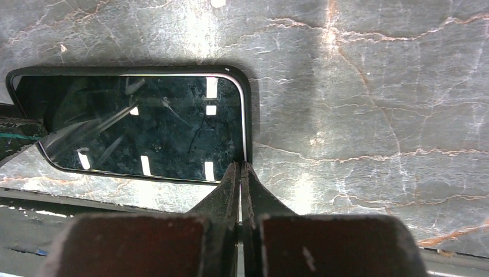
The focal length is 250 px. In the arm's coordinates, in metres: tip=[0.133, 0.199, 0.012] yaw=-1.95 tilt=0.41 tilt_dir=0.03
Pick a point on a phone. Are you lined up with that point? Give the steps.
Phone: at (151, 123)
Going straight down, the gripper lands at: (243, 155)
Offset right in the image ~ -0.053 m
Offset up in the image ~ 0.025 m
Image right, in the arm's axes = (cos(yaw), sin(yaw)) = (cos(-1.95), sin(-1.95)) = (-0.370, -0.929)
Image up, in the arm's axes = (-sin(yaw), cos(yaw)) = (0.929, -0.370)
Move = offset right * image right + offset up * image up = -0.053 * (-0.370, -0.929) + 0.025 * (0.929, -0.370) = (0.043, 0.040) m
Goal = tip + move = (0.133, 0.199) + (0.043, 0.040) = (0.176, 0.239) m
Distance to move = sqrt(0.043**2 + 0.040**2) = 0.059 m
Lined up (within 0.02 m)? 0.059 >= 0.02, so no
